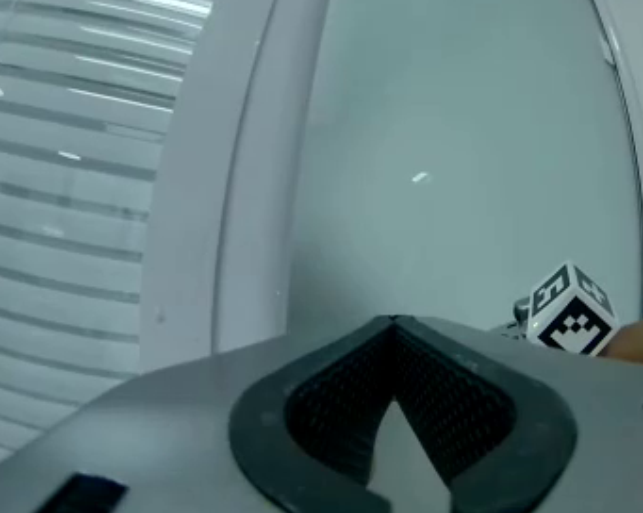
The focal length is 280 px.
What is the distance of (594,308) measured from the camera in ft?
0.59

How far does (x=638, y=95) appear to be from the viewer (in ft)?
1.41

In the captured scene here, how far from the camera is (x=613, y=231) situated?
1.398 feet

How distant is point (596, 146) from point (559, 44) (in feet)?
0.80

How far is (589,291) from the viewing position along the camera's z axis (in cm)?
18.8

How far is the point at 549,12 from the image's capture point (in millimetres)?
338

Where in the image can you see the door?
[438, 138]

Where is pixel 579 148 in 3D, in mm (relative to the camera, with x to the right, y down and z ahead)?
(482, -181, 369)

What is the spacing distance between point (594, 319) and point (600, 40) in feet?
3.10

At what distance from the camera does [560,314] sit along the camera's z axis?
19.5cm

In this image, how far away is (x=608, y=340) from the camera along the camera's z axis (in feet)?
0.59

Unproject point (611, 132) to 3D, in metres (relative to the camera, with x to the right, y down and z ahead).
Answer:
(0.709, -0.266, 0.427)

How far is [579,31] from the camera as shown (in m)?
0.38
